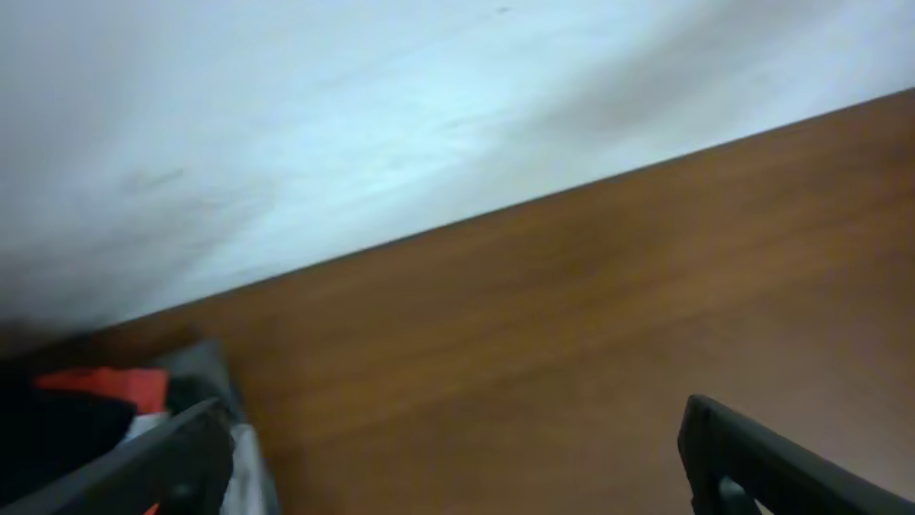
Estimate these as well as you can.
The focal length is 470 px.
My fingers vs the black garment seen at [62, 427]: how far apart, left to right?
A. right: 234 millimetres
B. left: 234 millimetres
B
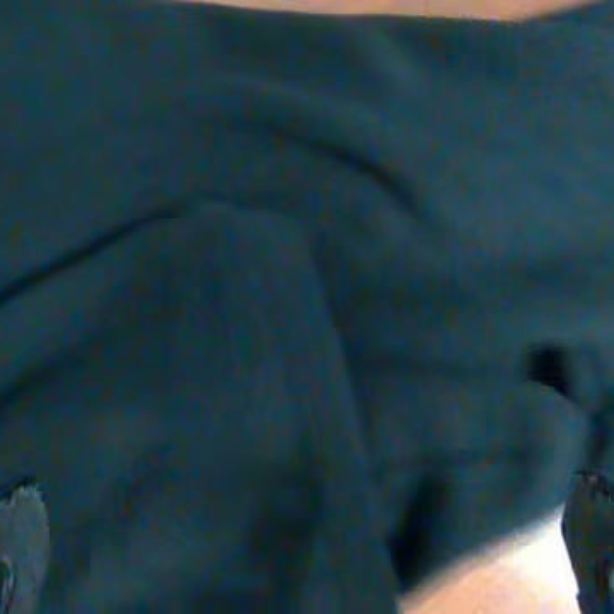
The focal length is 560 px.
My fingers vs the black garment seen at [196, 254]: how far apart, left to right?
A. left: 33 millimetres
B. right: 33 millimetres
A
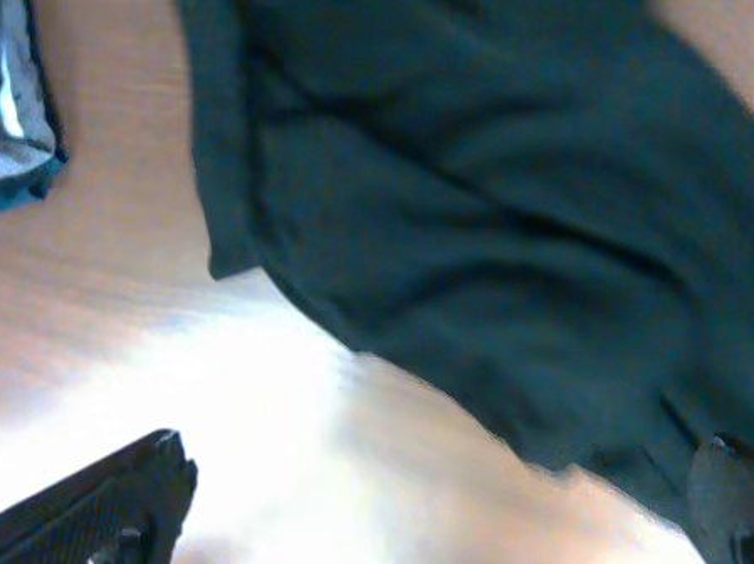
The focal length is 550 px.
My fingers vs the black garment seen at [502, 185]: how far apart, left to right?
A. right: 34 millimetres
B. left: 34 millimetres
A
